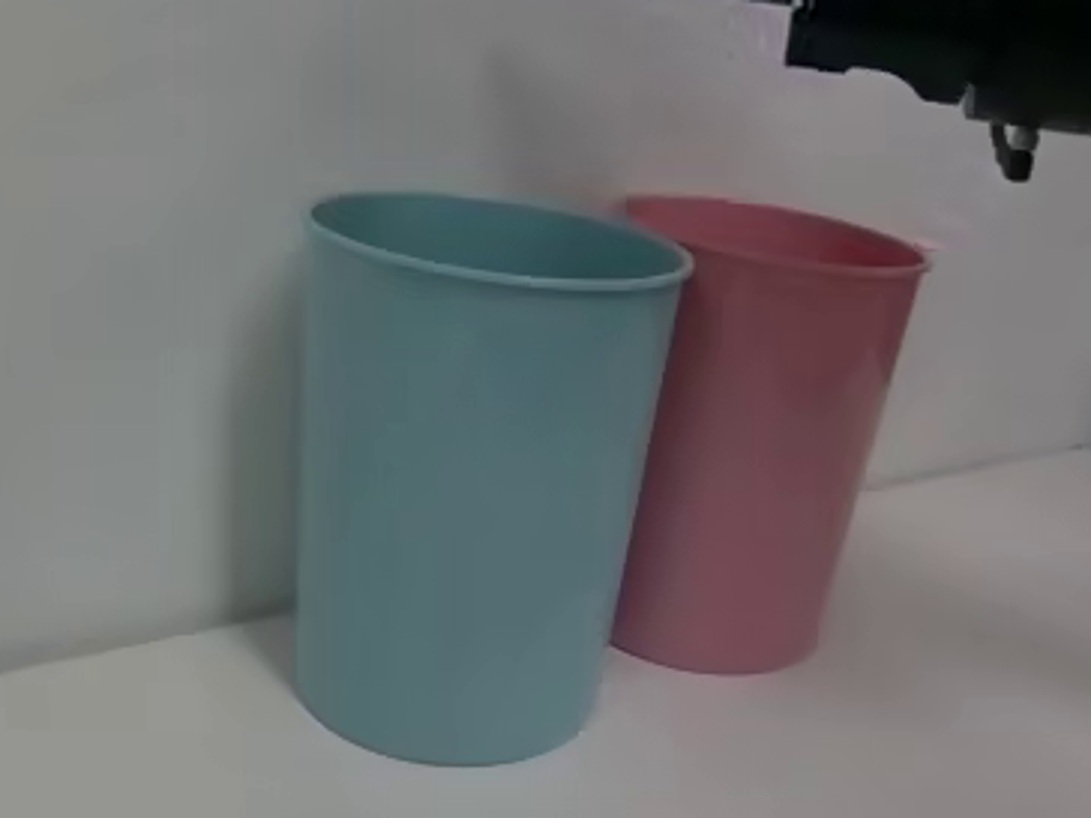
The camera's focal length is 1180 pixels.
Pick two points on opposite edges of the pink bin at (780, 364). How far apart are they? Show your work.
Real size ≈ 25.3 cm
Edges: (749, 671), (778, 208)
Size in pixels = √((778 − 749)² + (671 − 208)²) = 464 px
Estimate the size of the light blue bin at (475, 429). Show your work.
Real size ≈ 26.5 cm
Edges: (415, 760), (507, 204)
Size in pixels = √((507 − 415)² + (760 − 204)²) = 564 px
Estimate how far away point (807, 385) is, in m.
0.53
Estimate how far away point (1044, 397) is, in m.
0.98
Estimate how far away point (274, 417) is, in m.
0.57
